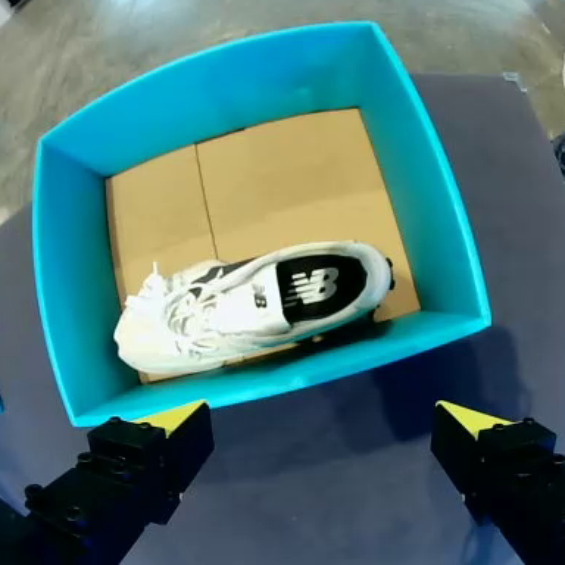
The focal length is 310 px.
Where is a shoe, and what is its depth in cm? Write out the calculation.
Location: (217, 314)
Opposite edges: (247, 261), (259, 349)
Size in pixels = sqrt((259 - 247)^2 + (349 - 261)^2) = 89 px
Physical size: about 7.0 cm
Depth = focal length * physical size / size in pixels = 310 * 7.0 / 89 = 24.4 cm
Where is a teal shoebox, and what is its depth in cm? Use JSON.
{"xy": [255, 80], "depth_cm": 25.8}
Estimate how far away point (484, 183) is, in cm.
35.7
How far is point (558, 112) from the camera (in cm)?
113.4
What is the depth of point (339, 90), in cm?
30.5
